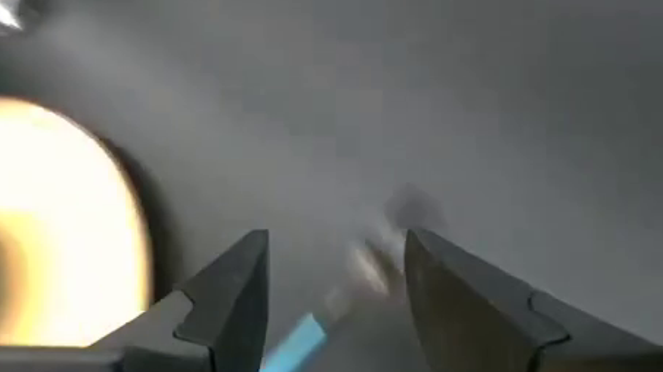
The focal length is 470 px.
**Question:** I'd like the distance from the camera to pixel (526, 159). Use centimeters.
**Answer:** Somewhere near 26.8 centimeters.

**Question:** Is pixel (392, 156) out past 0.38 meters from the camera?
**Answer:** No.

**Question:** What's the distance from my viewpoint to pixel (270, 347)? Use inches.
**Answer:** Close to 10.5 inches.

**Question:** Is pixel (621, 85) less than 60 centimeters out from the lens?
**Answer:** Yes.

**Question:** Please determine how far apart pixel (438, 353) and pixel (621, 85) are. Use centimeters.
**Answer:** About 24.1 centimeters apart.

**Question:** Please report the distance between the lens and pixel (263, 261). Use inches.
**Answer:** Roughly 3.6 inches.

